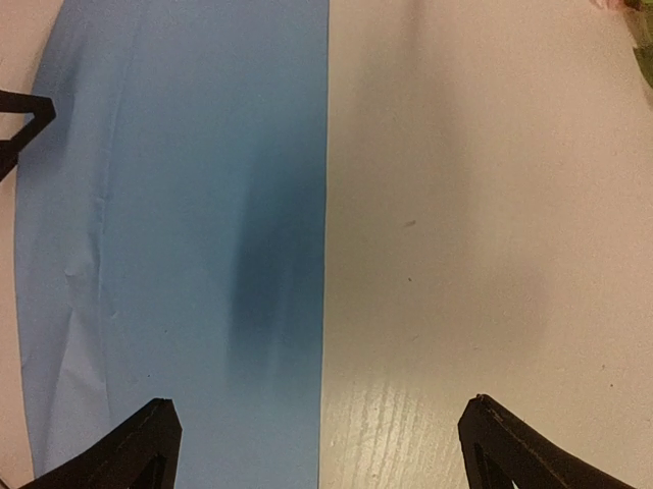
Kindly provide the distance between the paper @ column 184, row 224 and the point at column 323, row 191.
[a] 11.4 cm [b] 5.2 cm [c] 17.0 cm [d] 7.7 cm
d
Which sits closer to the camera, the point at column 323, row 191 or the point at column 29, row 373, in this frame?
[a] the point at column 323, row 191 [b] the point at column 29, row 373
a
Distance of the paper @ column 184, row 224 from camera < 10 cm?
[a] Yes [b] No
b
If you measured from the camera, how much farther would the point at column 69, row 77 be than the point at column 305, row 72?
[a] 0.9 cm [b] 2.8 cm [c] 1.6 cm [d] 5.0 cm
d
